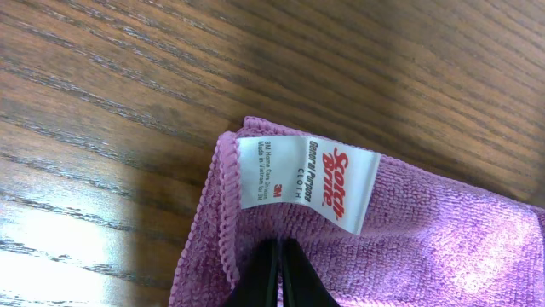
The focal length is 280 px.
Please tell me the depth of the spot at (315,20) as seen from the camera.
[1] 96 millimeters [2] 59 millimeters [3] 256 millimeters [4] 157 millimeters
[1]
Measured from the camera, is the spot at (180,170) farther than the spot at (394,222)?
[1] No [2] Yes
[1]
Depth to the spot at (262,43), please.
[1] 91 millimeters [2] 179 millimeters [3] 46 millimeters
[1]
